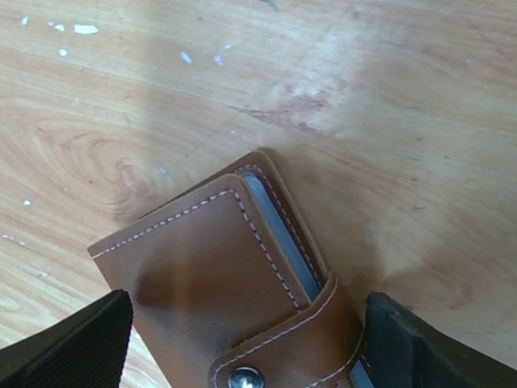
<question>From the jaws, how far left or right is the leather cover at (230, 317) in metres? Answer in JSON. Positive means right.</question>
<answer>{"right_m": -0.005}</answer>
